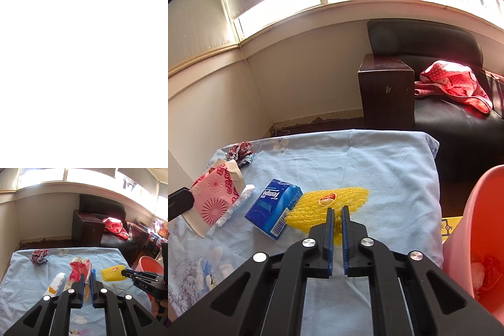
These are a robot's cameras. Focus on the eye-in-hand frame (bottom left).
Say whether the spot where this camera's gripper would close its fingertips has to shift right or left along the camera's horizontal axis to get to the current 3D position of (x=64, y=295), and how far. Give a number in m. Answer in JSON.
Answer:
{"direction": "left", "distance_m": 0.025}

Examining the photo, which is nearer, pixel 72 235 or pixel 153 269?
pixel 153 269

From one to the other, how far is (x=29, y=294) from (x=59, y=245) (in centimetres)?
107.5

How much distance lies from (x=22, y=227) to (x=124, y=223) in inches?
62.39

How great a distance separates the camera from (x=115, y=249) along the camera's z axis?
1.246 feet

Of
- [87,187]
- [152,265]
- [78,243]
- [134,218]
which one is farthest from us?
[134,218]

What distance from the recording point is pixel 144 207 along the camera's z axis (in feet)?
4.066

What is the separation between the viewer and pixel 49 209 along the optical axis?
38.04 inches

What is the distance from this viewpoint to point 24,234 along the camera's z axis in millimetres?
1040

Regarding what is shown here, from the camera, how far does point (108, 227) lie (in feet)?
2.918

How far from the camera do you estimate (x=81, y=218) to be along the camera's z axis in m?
0.621

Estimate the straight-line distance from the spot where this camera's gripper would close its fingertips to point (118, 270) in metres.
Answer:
0.133

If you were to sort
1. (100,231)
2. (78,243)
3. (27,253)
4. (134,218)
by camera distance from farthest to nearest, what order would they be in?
(134,218) > (78,243) > (100,231) > (27,253)

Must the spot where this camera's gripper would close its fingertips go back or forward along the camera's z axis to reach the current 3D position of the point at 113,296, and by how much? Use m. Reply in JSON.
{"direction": "back", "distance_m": 0.065}

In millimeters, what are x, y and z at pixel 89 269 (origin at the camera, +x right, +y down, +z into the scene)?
(9, 31, 139)

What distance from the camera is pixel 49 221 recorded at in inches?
42.62

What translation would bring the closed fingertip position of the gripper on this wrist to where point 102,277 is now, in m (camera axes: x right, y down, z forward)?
(0.052, 0.039, 0.104)

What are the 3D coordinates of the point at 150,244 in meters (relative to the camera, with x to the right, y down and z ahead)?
(1.709, -0.229, 1.525)

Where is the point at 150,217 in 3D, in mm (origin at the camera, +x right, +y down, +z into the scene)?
(1810, -987, 1470)

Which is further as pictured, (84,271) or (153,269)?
(153,269)

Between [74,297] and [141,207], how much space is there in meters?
2.029

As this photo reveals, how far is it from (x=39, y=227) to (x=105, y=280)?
1.251 meters

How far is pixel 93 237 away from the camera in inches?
24.99

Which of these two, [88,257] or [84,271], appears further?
[88,257]

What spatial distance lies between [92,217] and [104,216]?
15.56 inches

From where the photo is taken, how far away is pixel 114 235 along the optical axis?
2.876 feet

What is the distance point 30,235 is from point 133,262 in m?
1.718
